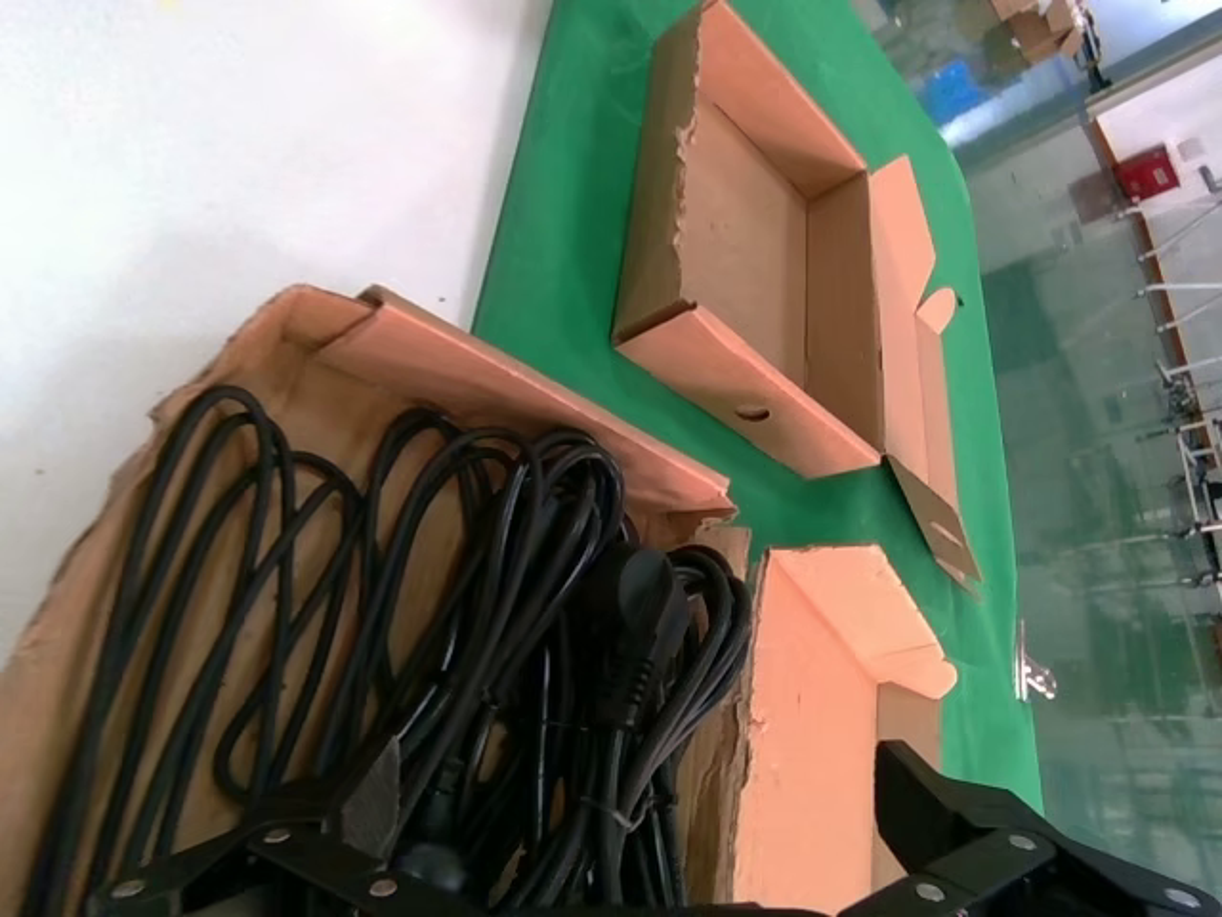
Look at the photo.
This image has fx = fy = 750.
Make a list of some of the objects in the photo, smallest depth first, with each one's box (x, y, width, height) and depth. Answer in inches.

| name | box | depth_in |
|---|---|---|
| black power cable | [21, 386, 729, 531] | 10.3 |
| open cardboard box | [0, 287, 953, 626] | 10.4 |
| open cardboard box | [615, 0, 365, 583] | 19.8 |
| red box | [1115, 145, 65, 58] | 193.9 |

